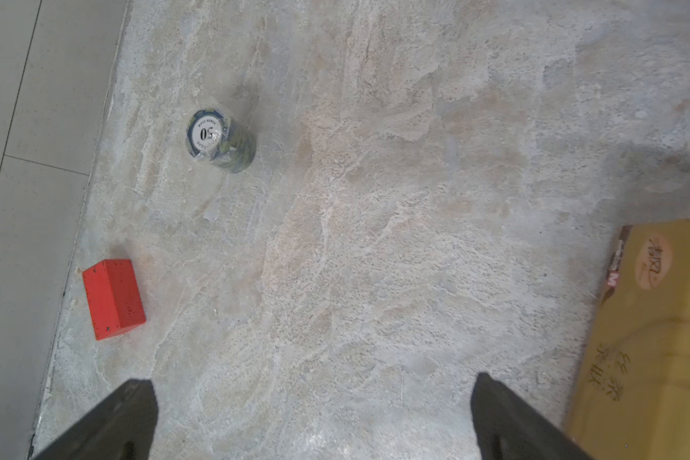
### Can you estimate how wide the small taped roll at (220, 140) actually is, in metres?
0.03 m

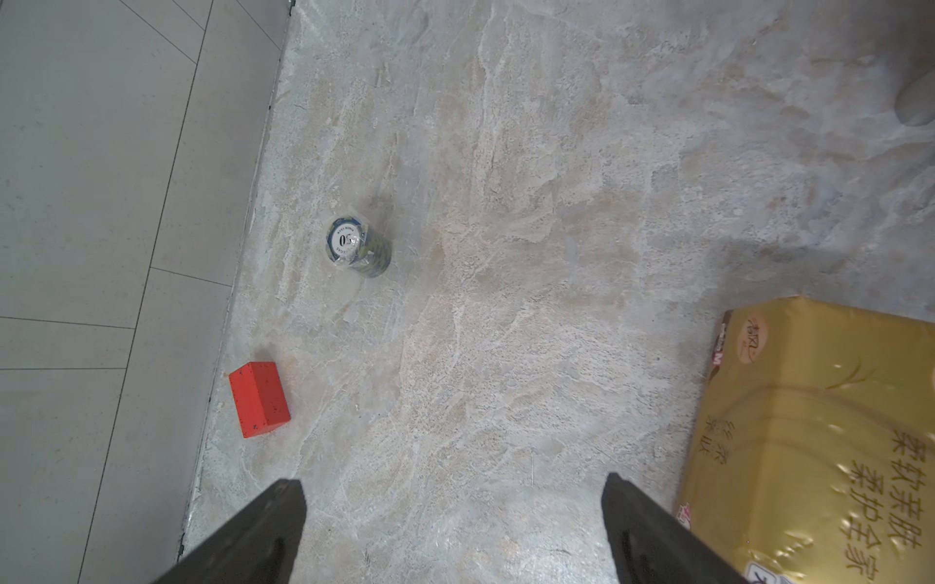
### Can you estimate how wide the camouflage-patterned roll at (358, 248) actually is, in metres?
0.04 m

